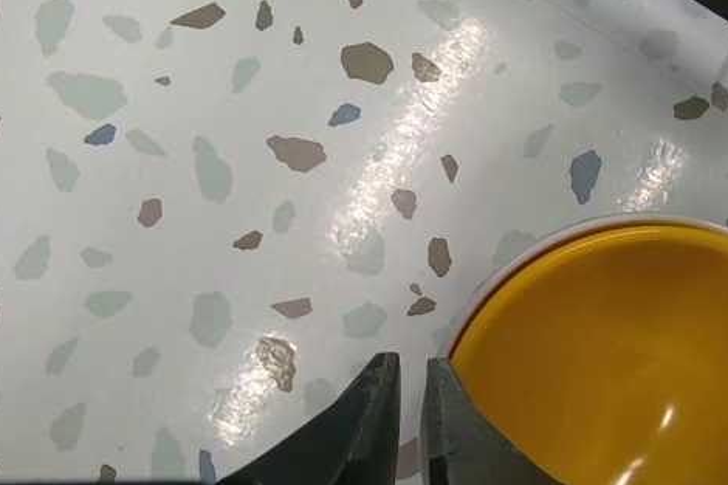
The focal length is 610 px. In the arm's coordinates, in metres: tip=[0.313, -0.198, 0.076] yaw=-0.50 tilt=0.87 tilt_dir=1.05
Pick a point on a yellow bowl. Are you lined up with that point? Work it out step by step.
Yellow bowl: at (651, 358)
Going straight down, the gripper lands at: (416, 346)
Offset right in the picture ~ 0.071 m
Offset up in the picture ~ -0.001 m
Picture right, in the arm's axes = (cos(yaw), sin(yaw)) = (cos(-0.50), sin(-0.50)) = (0.878, -0.479)
Picture up, in the arm's axes = (-sin(yaw), cos(yaw)) = (0.479, 0.878)
Move = offset right * picture right + offset up * picture up = 0.071 * (0.878, -0.479) + (-0.001) * (0.479, 0.878) = (0.062, -0.035) m
Goal = tip + move = (0.313, -0.198) + (0.062, -0.035) = (0.375, -0.233) m
Length of the move = sqrt(0.062**2 + (-0.035)**2) = 0.071 m
Lined up (within 0.02 m)? 0.071 >= 0.02, so no
